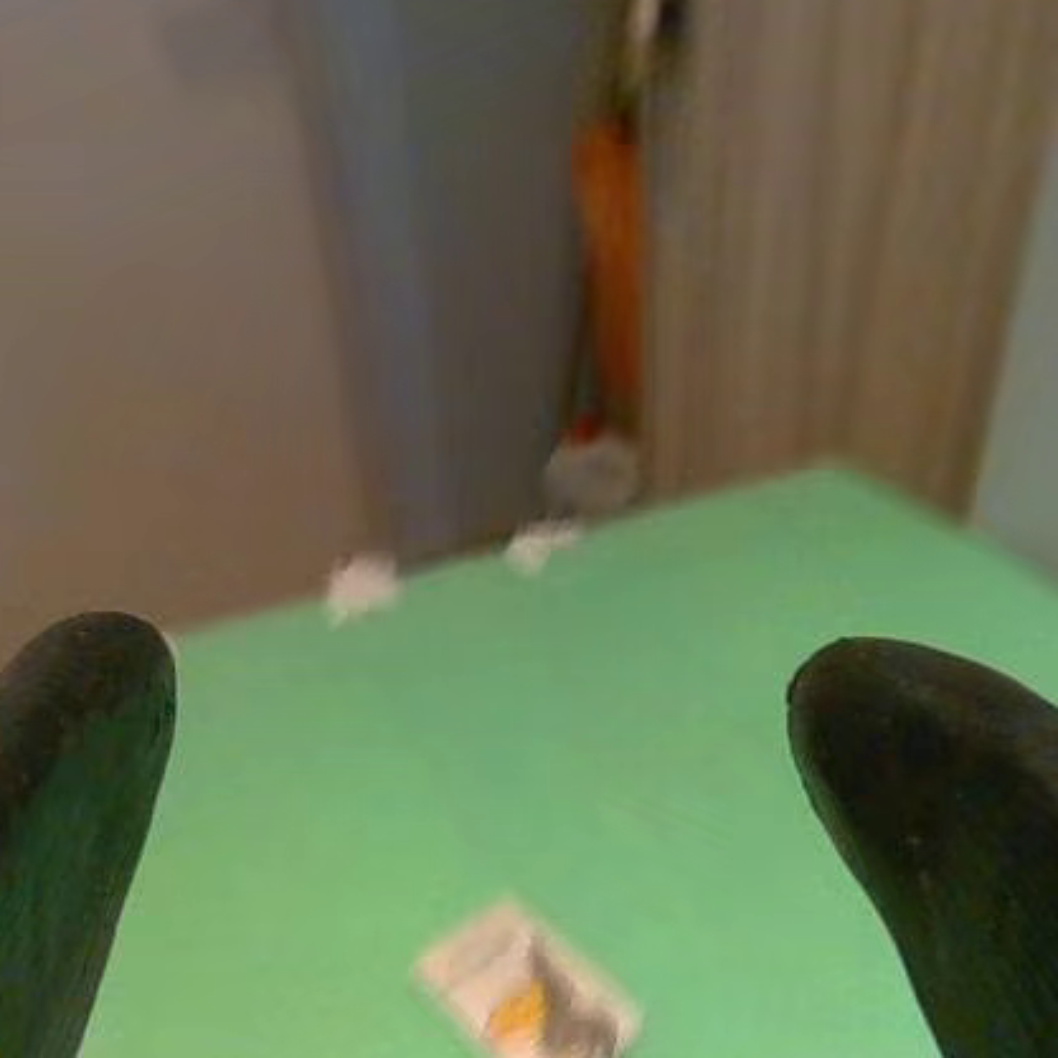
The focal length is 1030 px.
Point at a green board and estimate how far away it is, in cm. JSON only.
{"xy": [556, 742], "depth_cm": 50.4}
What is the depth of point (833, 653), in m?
0.097
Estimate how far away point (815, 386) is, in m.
0.873
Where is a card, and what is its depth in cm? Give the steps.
Position in the image: (541, 1011)
Opposite edges: (477, 1049), (583, 957)
Span in pixels = sqrt((583 - 477)^2 + (1049 - 957)^2) = 140 px
True span ≈ 5.3 cm
Depth = focal length * true span / span in pixels = 1030 * 5.3 / 140 = 39.0 cm
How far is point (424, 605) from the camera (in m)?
0.632
